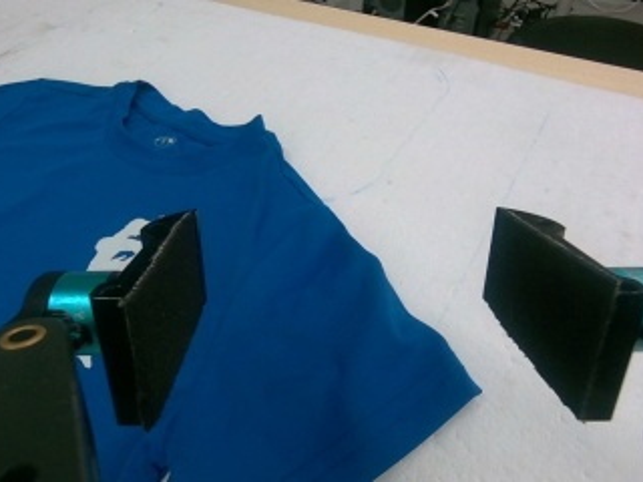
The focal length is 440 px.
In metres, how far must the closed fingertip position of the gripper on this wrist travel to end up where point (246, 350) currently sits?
0.10

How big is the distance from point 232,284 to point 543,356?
155 mm

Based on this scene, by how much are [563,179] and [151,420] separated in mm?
262

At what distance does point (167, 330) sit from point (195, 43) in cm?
39.3

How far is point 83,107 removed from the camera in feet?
1.11

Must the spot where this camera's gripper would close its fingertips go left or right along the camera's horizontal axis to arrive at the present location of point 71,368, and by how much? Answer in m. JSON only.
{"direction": "left", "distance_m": 0.037}

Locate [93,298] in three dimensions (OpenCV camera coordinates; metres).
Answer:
(-0.038, 0.009, 0.070)

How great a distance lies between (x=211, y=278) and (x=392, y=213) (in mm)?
107

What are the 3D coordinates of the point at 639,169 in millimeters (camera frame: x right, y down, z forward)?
(187, -42, 265)

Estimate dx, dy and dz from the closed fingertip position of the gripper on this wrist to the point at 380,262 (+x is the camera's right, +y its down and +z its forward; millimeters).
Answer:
(27, 5, 117)

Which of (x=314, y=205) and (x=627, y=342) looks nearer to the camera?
(x=627, y=342)

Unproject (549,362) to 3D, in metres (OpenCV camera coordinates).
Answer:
(0.045, 0.024, 0.089)

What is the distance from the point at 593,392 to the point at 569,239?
0.18 metres

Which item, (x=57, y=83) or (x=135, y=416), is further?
(x=57, y=83)

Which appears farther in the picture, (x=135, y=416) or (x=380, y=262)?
(x=380, y=262)

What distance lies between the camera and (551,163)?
272 millimetres

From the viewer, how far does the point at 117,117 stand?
0.32m

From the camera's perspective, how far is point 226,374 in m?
0.19

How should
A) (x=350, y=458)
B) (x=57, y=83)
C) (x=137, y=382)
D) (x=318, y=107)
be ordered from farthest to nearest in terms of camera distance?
1. (x=57, y=83)
2. (x=318, y=107)
3. (x=350, y=458)
4. (x=137, y=382)

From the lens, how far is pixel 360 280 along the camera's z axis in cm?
20.7

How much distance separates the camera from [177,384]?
0.18 meters

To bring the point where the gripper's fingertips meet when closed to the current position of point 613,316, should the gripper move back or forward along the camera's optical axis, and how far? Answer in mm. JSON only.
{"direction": "back", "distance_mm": 39}

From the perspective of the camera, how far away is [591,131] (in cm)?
29.0

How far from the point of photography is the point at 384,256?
0.23 m

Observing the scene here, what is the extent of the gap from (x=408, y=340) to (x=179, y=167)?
0.18 m

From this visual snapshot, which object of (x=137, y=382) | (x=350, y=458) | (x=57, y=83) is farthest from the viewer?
(x=57, y=83)

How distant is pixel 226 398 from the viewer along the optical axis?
179 mm
